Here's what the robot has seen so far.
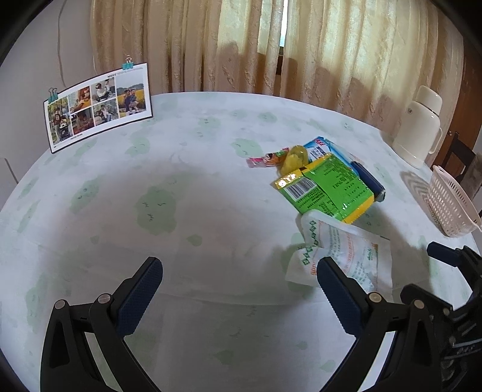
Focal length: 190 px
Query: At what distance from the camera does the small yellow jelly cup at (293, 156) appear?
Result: 8.6 inches
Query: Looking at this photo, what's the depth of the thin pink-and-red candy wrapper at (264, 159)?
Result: 9.4 inches
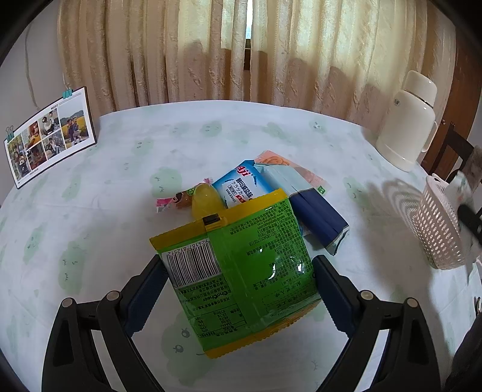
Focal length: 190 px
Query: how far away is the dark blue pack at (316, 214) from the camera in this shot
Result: 6.6 inches
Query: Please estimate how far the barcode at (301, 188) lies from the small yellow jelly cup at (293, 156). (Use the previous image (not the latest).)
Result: 1.8 inches
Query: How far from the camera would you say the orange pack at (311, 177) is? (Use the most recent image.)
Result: 9.2 inches
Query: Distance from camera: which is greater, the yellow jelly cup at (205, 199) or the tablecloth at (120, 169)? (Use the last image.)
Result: The tablecloth
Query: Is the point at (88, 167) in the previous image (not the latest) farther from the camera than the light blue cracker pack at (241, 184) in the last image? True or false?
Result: True
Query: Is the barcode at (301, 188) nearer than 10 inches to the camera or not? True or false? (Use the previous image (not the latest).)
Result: True
